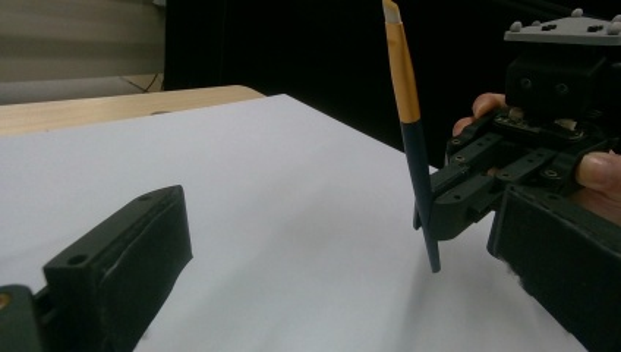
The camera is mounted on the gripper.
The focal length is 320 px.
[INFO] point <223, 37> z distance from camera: 53 inches.
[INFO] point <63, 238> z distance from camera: 8 inches.
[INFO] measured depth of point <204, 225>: 10 inches.
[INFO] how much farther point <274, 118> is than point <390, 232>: 7 inches.
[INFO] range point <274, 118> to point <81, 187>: 12 inches.
